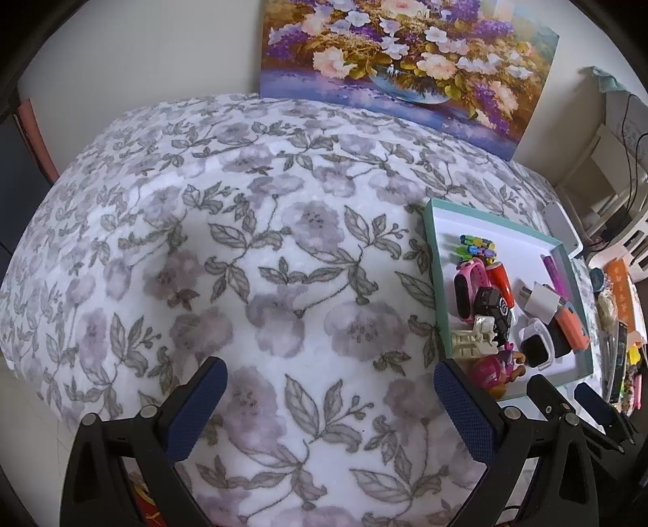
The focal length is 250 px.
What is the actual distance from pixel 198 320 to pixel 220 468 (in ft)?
0.452

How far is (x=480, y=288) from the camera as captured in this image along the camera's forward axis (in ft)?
0.711

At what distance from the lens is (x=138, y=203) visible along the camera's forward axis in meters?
0.261

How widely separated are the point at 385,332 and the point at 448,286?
0.303 feet

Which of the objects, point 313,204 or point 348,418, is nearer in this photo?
point 348,418

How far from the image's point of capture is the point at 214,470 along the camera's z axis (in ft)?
0.499

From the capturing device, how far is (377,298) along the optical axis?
0.239 metres

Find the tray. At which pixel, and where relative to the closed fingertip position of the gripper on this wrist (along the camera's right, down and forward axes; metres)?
(437, 260), offset (0.111, -0.060, 0.104)

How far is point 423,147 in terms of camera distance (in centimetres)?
37.2

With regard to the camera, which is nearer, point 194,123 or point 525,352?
point 525,352

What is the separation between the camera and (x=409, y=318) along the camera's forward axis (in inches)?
9.18

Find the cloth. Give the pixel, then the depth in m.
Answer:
(201,263), 0.236 m

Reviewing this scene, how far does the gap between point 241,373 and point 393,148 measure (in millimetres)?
370

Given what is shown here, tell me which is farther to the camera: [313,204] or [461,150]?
[461,150]

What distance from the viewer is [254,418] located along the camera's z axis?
179mm

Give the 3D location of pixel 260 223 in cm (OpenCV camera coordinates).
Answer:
(-7.6, -6.9, 26.4)

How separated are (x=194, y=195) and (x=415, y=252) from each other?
0.931 ft

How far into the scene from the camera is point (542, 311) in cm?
21.9

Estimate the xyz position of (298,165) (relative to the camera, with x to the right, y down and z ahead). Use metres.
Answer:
(-0.041, -0.165, 0.313)
